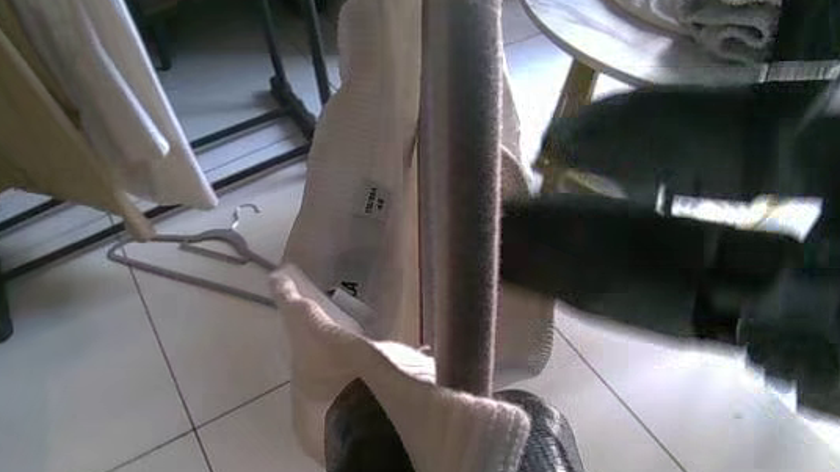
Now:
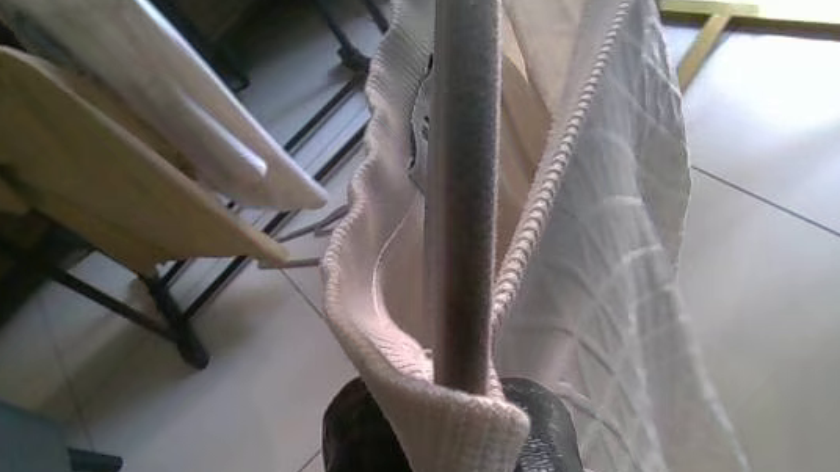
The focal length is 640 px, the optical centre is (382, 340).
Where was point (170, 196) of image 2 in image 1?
[32, 149]
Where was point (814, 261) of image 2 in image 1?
[626, 442]
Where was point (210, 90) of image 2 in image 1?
[122, 61]
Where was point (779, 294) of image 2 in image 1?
[591, 462]
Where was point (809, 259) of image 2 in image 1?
[623, 439]
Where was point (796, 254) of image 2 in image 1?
[614, 431]
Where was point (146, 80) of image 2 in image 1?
[52, 20]
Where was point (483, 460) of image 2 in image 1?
on the gripper
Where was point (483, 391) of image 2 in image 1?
on the gripper
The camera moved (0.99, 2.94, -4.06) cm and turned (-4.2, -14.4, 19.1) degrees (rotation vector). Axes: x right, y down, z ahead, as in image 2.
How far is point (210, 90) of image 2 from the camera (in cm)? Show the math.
Match in image 1: (122, 61)
Lens distortion: small
Without the rotation = (122, 61) rotated by (4.2, 14.4, -19.1) degrees = (210, 101)
Shift in y = 101 - 90 = 11 px
Pixels from centre = 101 - 340 = -239 px
Depth = (focal length * move down - pixels from centre * move ahead) / shift = (640 * 2.94 - (-239) * (-4.06)) / 11 = (1881.6 - 970.34) / 11 = 911.26 / 11 = 82.8 cm
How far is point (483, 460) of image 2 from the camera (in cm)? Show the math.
Match in image 1: it moves with the camera, so can't triangulate
Depth: about 5.7 cm
